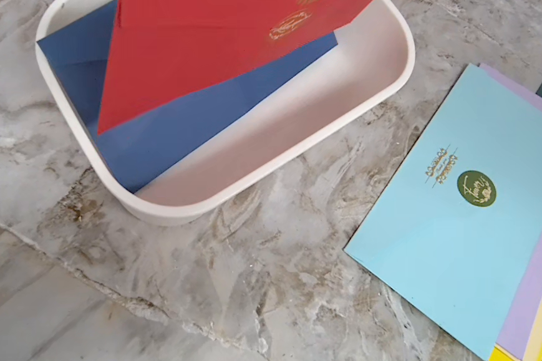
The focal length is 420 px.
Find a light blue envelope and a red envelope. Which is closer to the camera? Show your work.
Light blue envelope: pixel (460, 232), depth ~ 32.3 cm
Red envelope: pixel (201, 55), depth ~ 20.7 cm
Compare the depths: 20.7 < 32.3
Closer to the camera: red envelope
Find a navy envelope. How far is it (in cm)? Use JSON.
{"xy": [176, 148], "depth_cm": 29.9}
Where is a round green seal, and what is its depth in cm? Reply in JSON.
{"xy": [476, 189], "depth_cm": 34.1}
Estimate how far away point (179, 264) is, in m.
0.281
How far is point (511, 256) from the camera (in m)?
0.323
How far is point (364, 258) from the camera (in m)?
0.303
